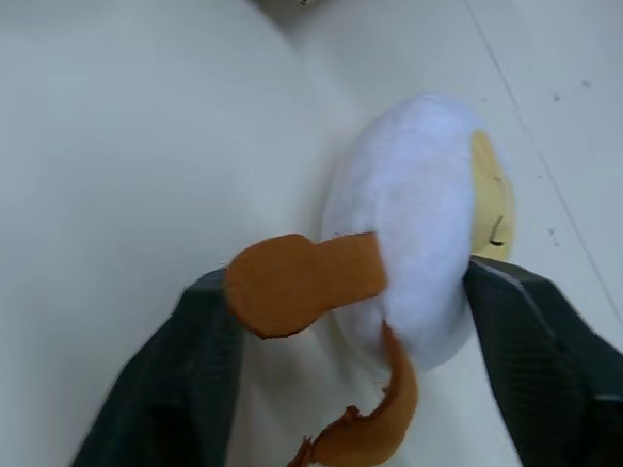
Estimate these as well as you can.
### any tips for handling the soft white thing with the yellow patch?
squeeze it gently from both sides, since it's soft and will squish a bit under the grip.

### How far does the white egg plush near 413,255 lie from the point of view of this shot? I need it in centimeters. Answer in a sentence.
The camera is 8.6 cm from the white egg plush near 413,255.

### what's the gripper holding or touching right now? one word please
plush

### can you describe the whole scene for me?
a soft white oval toy with a yellow patch sits between two dark gripper fingers over a pale surface. two flat orange-brown shapes show up in front of it, one blocky with a rounded end and one thin and curved. the surface has a thin line and a few dark specks on the right, and a bit of something dark pokes in at the top edge.

### What's the range from the camera to pixel 225,409? I need it in centimeters. Tell me briefly.
7.2 cm from the camera.

